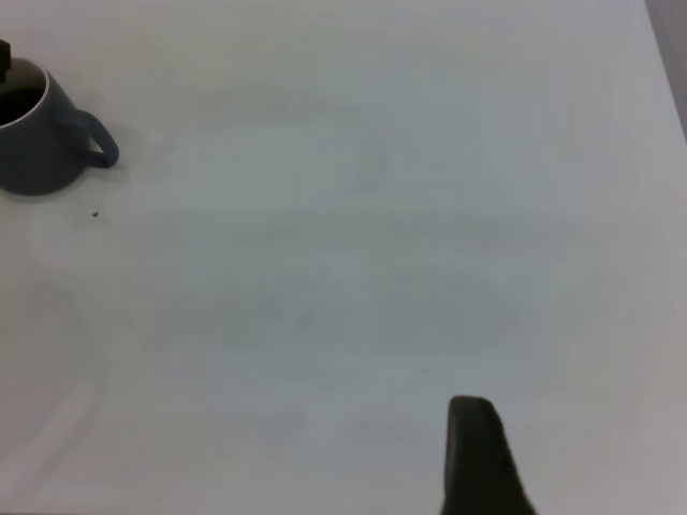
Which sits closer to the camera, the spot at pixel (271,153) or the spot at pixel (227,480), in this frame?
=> spot at pixel (227,480)
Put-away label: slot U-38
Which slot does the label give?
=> Slot U-38
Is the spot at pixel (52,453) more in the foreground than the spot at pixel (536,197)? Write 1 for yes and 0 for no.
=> 1
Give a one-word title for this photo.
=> Mug
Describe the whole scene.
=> A dark grey mug sits near the upper left of a pale, smooth surface, with its handle pointing to the right. Most of the surface is empty apart from a tiny dark speck below the mug. A dark finger-like shape, likely part of the gripper, reaches in from the bottom edge, and a bit of something black shows at the left edge by the mug.
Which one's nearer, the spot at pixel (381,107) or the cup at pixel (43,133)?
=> cup at pixel (43,133)
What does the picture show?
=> It shows a mostly bare, pale surface with a dark mug in the upper left and a dark gripper-like tip at the bottom.
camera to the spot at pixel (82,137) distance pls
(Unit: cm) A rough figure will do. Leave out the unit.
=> 55
